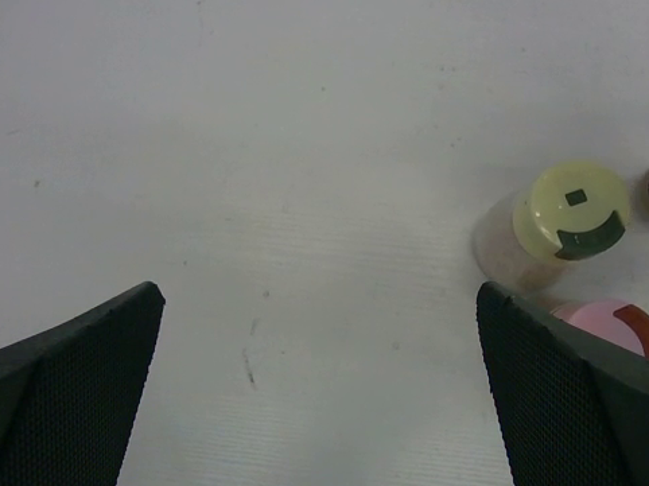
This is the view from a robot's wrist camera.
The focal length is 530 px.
[request] Jaw opening for the pale-yellow-capped jar? [mm] Format: JSON
[reply] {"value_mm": 42}
[request] Find the depth of the pale-yellow-capped jar. [mm] Format: JSON
[reply] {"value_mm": 246}
